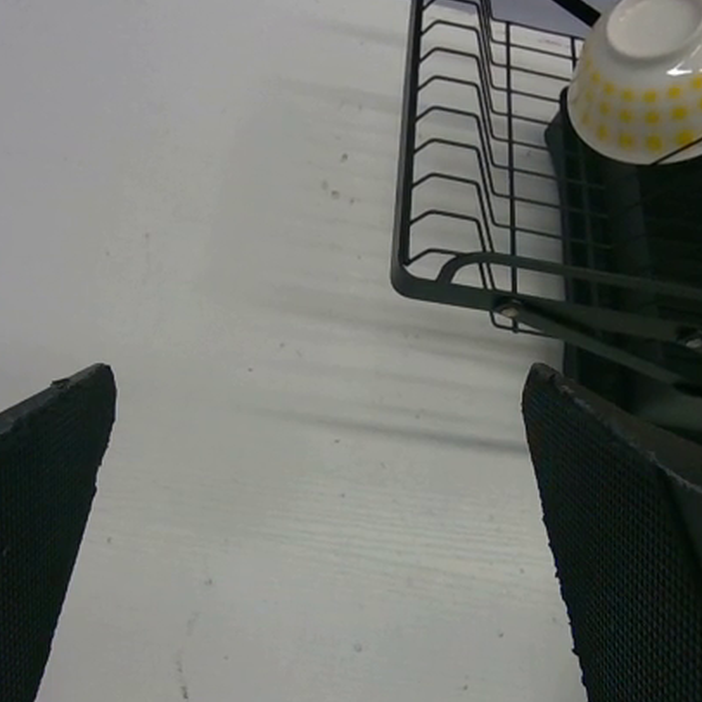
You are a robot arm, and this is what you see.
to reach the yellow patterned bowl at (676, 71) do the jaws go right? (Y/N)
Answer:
Y
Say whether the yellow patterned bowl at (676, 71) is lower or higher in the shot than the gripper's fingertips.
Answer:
higher
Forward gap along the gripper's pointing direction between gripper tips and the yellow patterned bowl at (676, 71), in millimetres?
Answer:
262 millimetres
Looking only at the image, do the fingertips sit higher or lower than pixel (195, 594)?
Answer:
higher
